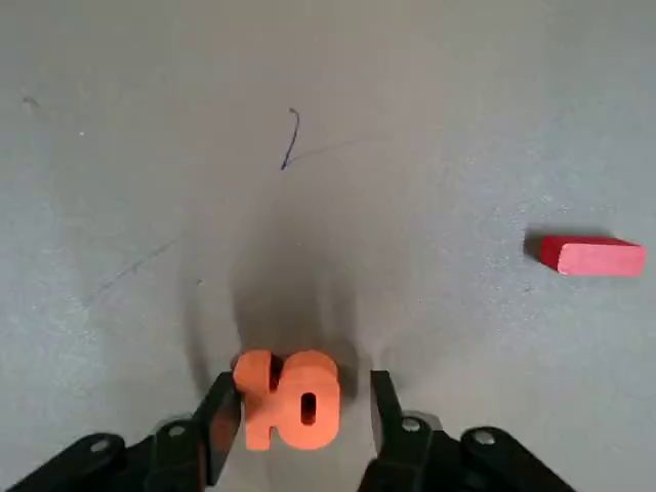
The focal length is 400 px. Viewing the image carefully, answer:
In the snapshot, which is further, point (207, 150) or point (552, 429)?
point (552, 429)

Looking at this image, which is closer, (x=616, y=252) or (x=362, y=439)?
(x=616, y=252)

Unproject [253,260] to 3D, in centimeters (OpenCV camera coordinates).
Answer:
(-2.8, 0.5, 14.9)

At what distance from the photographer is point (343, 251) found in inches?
5.91

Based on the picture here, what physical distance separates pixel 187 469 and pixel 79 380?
0.10 meters

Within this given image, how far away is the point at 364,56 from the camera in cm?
13.5

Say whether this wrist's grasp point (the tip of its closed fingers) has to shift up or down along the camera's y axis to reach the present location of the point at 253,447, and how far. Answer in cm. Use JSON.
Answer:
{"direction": "down", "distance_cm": 2.1}

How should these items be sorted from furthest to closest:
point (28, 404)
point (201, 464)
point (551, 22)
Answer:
point (28, 404), point (551, 22), point (201, 464)

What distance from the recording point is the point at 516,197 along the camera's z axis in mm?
148

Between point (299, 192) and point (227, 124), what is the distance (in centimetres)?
3.4

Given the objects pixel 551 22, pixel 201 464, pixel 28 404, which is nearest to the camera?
pixel 201 464

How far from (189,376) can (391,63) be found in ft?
0.46

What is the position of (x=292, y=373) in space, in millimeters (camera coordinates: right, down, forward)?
(-14, 46, 146)

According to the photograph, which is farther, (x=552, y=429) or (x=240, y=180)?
(x=552, y=429)

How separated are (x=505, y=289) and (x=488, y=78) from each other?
7.9 cm

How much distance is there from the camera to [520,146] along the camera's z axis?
0.472 feet

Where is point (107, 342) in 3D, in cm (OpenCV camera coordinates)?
(-8.7, 3.7, 15.5)

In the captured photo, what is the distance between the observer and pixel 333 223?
0.15 meters

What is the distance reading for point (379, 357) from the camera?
161 millimetres

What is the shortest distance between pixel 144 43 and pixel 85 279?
0.286ft

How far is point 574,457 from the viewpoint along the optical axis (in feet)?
0.58

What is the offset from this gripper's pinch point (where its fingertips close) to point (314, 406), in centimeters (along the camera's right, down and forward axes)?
(0.2, 0.9, 0.2)

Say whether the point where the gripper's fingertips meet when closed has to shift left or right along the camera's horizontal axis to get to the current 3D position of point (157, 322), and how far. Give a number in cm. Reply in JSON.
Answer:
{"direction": "left", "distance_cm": 5.8}

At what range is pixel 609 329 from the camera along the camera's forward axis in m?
0.16

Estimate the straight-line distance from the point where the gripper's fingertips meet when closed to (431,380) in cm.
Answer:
5.1

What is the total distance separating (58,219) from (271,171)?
0.08m

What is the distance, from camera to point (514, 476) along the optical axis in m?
0.09
